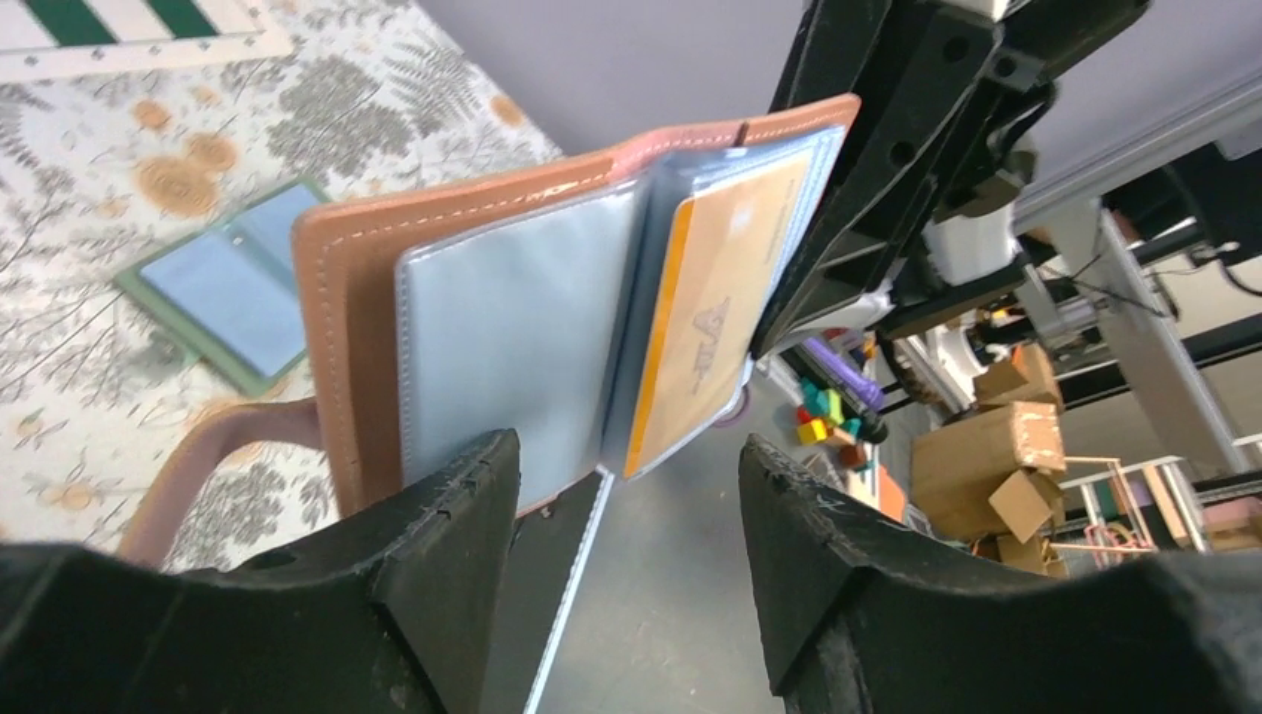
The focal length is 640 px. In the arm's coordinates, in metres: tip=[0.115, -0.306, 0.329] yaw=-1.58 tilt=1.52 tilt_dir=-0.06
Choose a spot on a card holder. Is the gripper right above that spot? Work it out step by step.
Card holder: pixel (350, 298)
Spot straight below the gripper: (224, 655)
Gap right in the image ≈ -0.071 m (measured in the arm's xy plane; from this camera angle, the point appears right of the landing spot)
Gap up in the image ≈ -0.009 m (measured in the arm's xy plane; from this camera angle, the point appears above the landing spot)
Image right, in the arm's axes = (cos(yaw), sin(yaw)) = (cos(-1.58), sin(-1.58)) = (-0.009, -1.000)
Image up, in the arm's axes = (-sin(yaw), cos(yaw)) = (1.000, -0.009)
Move = gap right × image right + gap up × image up = -0.071 × (-0.009, -1.000) + (-0.009) × (1.000, -0.009) = (-0.008, 0.071) m
Target = tip + move = (0.115, -0.306) + (-0.008, 0.071) = (0.107, -0.235) m
Distance to move = √((-0.008)² + 0.071²) = 0.071 m
Lined up (within 0.02 m)? 0.071 ≥ 0.02, so no
